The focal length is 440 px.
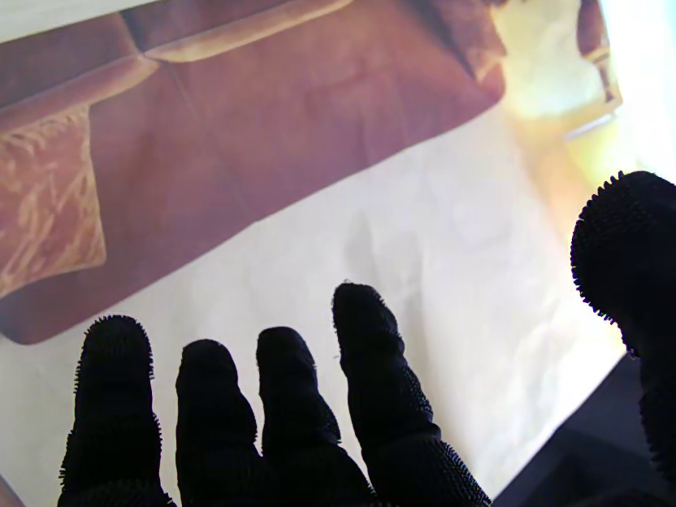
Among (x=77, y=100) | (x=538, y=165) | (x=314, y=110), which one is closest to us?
(x=77, y=100)

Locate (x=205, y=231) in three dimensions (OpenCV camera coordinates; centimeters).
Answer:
(-21.8, -3.6, 74.3)

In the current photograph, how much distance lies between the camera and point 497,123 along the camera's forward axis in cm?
96.8

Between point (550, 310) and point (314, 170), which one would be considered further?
point (550, 310)

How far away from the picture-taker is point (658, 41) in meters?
1.168

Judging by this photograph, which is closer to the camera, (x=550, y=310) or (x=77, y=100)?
(x=77, y=100)

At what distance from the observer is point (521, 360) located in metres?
1.043

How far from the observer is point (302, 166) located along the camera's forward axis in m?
0.807

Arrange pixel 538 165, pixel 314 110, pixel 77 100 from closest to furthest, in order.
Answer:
pixel 77 100 → pixel 314 110 → pixel 538 165

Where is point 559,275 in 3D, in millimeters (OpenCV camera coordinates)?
(548, 56, 1086)

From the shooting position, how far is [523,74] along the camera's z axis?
99.2cm

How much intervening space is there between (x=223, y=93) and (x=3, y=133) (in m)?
0.304

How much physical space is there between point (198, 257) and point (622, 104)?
1145 mm

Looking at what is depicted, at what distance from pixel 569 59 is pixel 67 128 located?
1.065m

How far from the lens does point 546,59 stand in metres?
1.022

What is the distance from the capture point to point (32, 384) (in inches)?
25.55

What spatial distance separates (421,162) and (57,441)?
787mm

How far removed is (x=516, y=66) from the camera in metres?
0.979

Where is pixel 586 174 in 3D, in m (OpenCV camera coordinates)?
(0.627, -0.199, 1.113)

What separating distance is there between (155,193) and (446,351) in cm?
65.2

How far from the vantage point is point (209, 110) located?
72.3 centimetres

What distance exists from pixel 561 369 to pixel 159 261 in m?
0.980

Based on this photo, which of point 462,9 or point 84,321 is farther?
point 462,9
